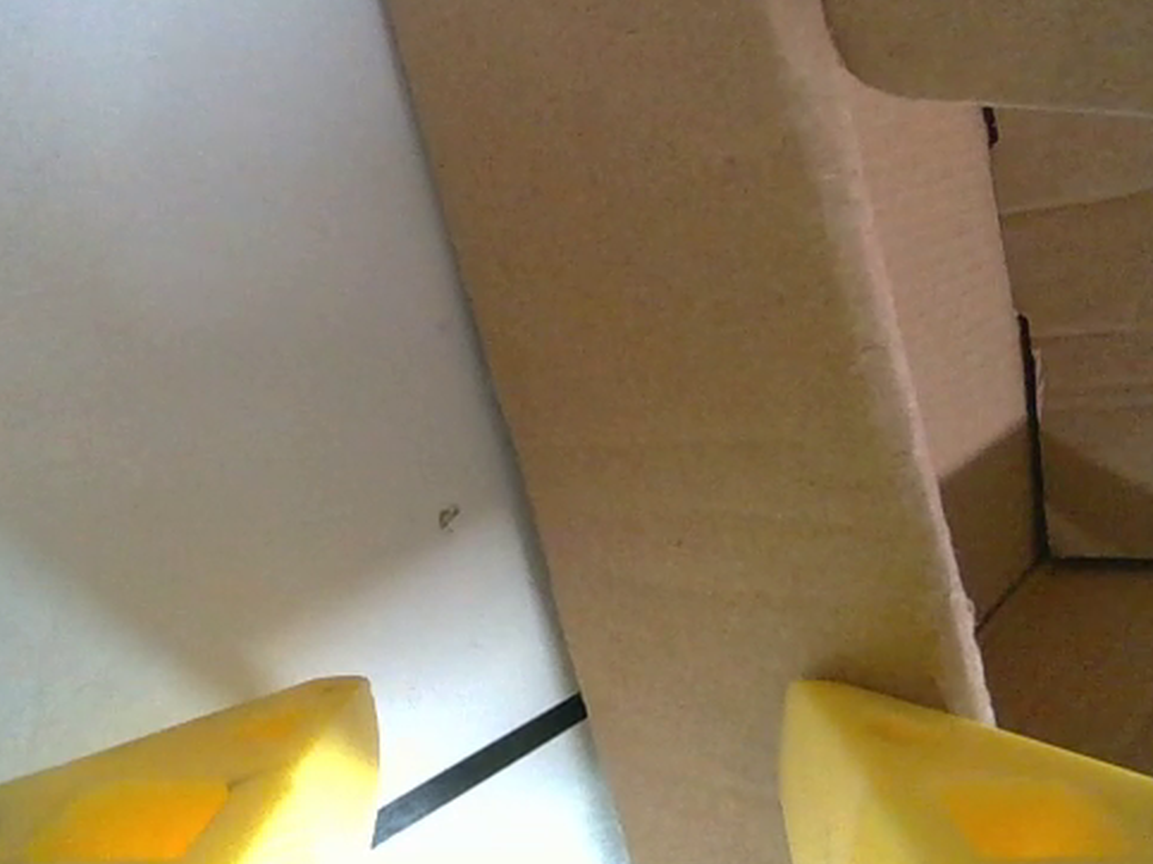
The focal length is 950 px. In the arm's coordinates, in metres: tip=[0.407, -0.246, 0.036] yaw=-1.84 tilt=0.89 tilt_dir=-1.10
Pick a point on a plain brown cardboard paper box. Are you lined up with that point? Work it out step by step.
Plain brown cardboard paper box: pixel (729, 254)
Where the gripper would land, going straight down: (435, 681)
Error right in the image ≈ 0.000 m
Error up in the image ≈ 0.045 m
Image right, in the arm's axes = (cos(yaw), sin(yaw)) = (cos(-1.84), sin(-1.84)) = (-0.266, -0.964)
Image up, in the arm's axes = (-sin(yaw), cos(yaw)) = (0.964, -0.266)
Move = error right · image right + error up · image up = 0.000 · (-0.266, -0.964) + 0.045 · (0.964, -0.266) = (0.043, -0.012) m
Goal = tip + move = (0.407, -0.246) + (0.043, -0.012) = (0.450, -0.258) m
Length of the move = √(0.043² + (-0.012)²) = 0.045 m
Lined up (within 0.02 m)? 0.045 ≥ 0.02, so no
